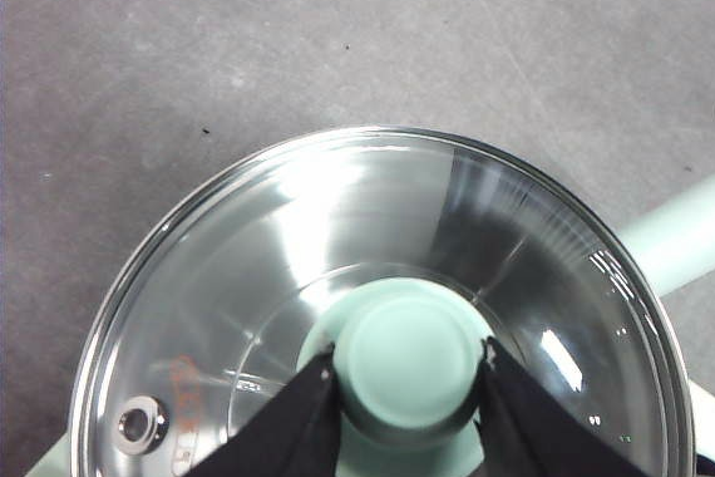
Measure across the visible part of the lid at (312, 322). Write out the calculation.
Actual size ≈ 14.9 cm
Edge pixels: (97, 320), (669, 326)
Size in the image = √((669 − 97)² + (326 − 320)²) = 572 px
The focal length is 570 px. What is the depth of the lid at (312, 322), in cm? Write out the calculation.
Depth = focal length × actual size / size in the image = 570 × 14.9 / 572 = 14.8 cm
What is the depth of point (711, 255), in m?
0.213
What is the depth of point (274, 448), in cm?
8.1
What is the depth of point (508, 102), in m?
0.366
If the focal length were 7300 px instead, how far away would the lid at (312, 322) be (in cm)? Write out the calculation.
Depth = focal length × actual size / size in the image = 7300 × 14.9 / 572 = 190.2 cm
